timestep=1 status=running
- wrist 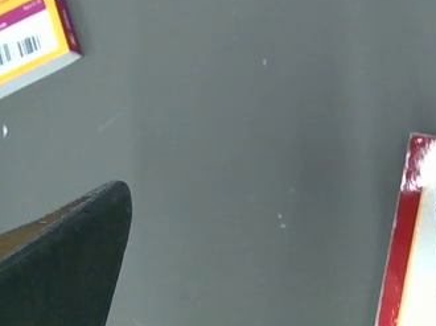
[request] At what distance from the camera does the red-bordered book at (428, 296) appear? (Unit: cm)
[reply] 22.5 cm from the camera.
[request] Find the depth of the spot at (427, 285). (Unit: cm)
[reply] The spot at (427, 285) sits about 22.5 cm away.
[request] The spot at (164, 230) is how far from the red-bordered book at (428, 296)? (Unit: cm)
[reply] They're about 14.1 cm apart.
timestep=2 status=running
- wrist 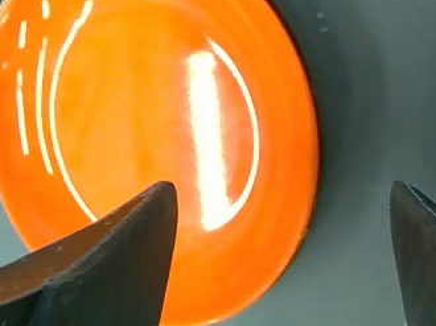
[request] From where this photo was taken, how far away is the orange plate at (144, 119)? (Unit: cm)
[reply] Depth: 21.1 cm.
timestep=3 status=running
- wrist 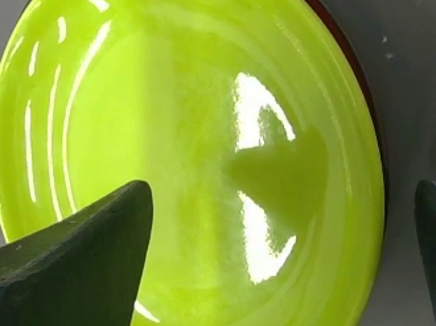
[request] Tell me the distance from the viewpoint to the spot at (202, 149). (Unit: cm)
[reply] Looks like 17.3 cm.
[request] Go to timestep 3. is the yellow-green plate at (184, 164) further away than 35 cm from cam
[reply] No.
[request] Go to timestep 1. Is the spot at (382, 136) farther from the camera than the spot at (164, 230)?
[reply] No.
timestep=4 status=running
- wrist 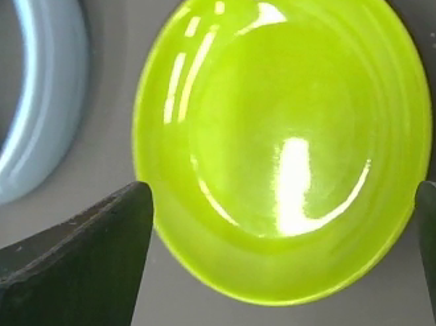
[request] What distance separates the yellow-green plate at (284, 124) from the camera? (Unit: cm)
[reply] Roughly 24.2 cm.
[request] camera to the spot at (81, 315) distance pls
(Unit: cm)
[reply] Somewhere near 10.5 cm.
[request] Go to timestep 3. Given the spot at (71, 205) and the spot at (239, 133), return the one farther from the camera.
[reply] That would be the spot at (71, 205).
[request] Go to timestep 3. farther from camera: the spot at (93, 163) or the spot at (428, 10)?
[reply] The spot at (93, 163).
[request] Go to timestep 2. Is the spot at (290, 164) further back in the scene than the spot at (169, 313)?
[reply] No.
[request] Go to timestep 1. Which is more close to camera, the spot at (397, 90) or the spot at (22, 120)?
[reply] Should be the spot at (397, 90).
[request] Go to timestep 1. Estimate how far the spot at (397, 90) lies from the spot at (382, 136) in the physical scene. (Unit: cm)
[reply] Best guess: 2.5 cm.
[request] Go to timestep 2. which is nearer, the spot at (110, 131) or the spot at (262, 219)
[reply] Should be the spot at (262, 219).
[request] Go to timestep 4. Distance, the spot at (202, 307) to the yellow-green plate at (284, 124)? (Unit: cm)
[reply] Approximately 10.9 cm.
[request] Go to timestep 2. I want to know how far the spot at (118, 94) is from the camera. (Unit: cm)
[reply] About 21.4 cm from the camera.
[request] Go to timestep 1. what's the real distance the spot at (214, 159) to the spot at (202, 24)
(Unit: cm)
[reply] About 7.7 cm, straight-line.
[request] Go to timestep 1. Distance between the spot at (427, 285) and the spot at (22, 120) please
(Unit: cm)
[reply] Best guess: 24.8 cm.
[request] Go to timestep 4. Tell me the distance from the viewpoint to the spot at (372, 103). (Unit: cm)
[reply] Estimated at 21.1 cm.
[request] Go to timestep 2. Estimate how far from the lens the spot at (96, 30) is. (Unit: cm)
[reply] The camera is 20.8 cm from the spot at (96, 30).
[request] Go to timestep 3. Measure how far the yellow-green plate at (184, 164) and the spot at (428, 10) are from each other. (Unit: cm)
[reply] Best guess: 9.2 cm.
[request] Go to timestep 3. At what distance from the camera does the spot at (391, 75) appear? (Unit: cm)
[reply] It's about 15.1 cm away.
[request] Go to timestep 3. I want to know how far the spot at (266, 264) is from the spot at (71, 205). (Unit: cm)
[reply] 8.3 cm
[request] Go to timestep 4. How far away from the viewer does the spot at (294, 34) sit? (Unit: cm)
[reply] That's 23.5 cm.
